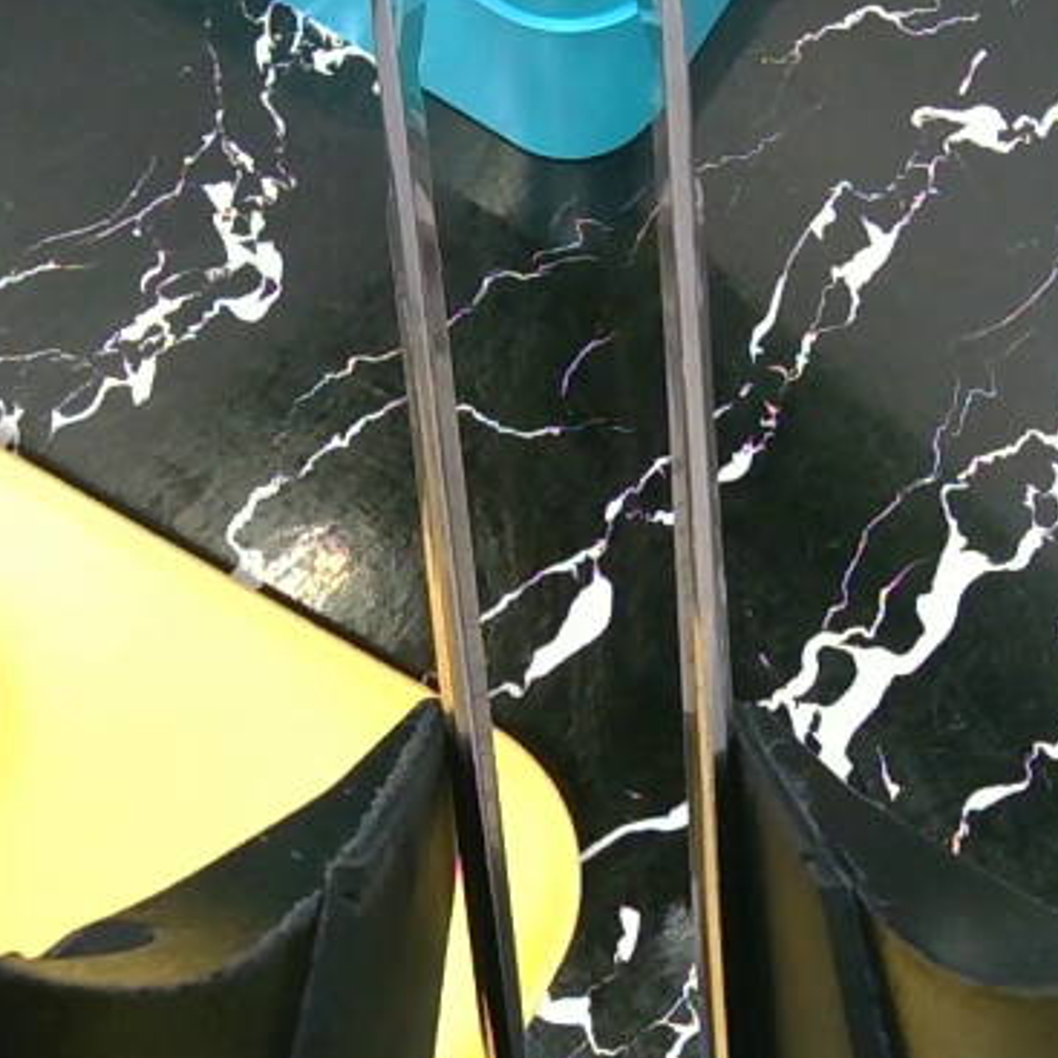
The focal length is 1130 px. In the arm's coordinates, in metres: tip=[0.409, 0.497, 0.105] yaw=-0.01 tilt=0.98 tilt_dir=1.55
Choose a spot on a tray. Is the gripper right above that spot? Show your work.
Tray: at (171, 713)
Where the gripper would land: (588, 722)
Offset right in the picture ≈ -0.086 m
Offset up in the picture ≈ 0.002 m
Picture right, in the arm's axes = (cos(yaw), sin(yaw)) = (cos(-0.01), sin(-0.01)) = (1.000, -0.010)
Picture up, in the arm's axes = (-sin(yaw), cos(yaw)) = (0.010, 1.000)
Move = offset right × picture right + offset up × picture up = -0.086 × (1.000, -0.010) + 0.002 × (0.010, 1.000) = (-0.086, 0.003) m
Target = tip + move = (0.409, 0.497) + (-0.086, 0.003) = (0.323, 0.500) m
Distance to move = √((-0.086)² + 0.003²) = 0.086 m
Lined up (within 0.02 m)? 0.086 ≥ 0.02, so no
